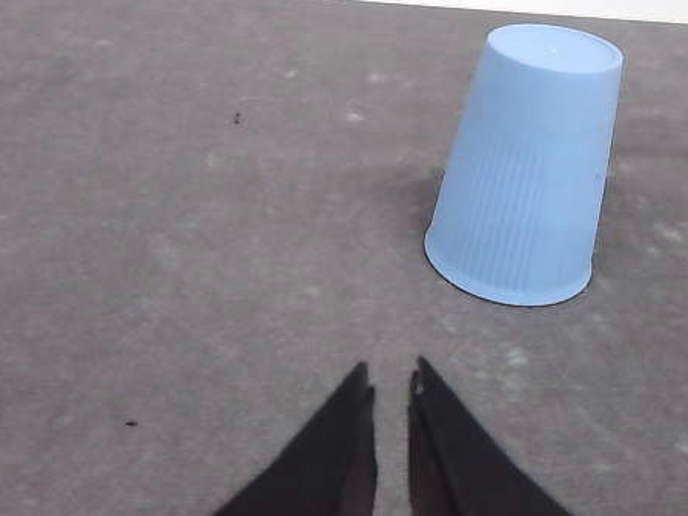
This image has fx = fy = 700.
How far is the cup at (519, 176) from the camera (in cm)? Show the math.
True size ≈ 12.5 cm
Opposite edges: (500, 301), (544, 25)
Apparent size = √((544 - 500)² + (301 - 25)²) = 279 px
Depth = focal length · true size / apparent size = 700 · 12.5 / 279 = 31.4 cm
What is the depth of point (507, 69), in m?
0.280
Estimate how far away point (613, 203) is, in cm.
41.0
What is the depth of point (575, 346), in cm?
30.4
